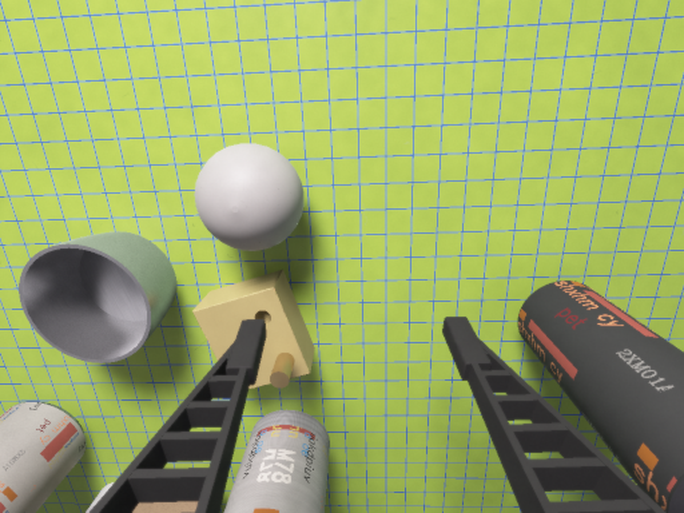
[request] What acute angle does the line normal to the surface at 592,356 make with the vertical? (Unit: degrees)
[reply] 90
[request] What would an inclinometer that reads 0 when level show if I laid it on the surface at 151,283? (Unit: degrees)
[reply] 87
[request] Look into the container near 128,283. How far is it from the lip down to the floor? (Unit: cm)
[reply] 3.9
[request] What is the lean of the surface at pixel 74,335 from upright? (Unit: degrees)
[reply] 4
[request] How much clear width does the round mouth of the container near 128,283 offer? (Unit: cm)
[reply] 7.0
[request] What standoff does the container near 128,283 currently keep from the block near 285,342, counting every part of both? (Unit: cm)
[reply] 1.8
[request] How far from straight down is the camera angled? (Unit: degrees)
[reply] 19
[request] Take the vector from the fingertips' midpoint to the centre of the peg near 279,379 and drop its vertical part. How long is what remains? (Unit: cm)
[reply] 6.9
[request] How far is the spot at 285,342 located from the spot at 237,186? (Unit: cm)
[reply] 10.4
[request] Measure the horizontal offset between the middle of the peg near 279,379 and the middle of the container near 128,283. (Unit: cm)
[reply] 11.7
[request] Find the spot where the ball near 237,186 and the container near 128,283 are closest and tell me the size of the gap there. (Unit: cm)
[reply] 4.8
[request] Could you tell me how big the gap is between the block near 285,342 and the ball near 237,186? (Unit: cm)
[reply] 2.5
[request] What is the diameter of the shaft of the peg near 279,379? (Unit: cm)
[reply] 1.2
